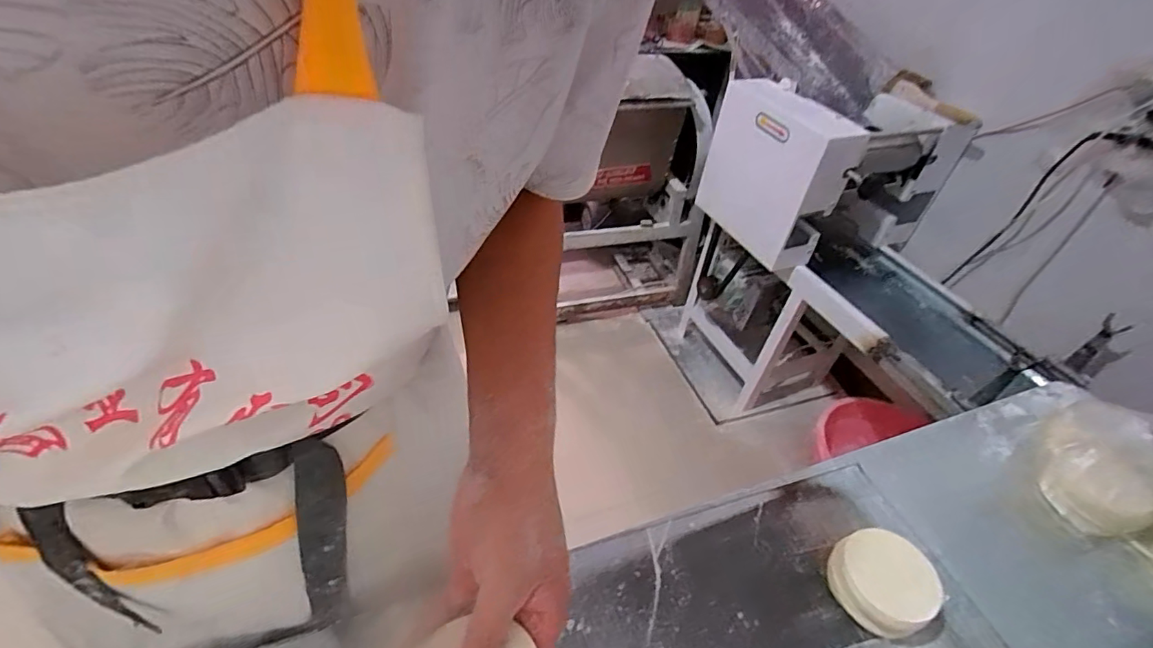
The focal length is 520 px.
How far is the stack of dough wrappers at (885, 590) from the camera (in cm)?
49.5
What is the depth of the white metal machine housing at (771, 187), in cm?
131.9
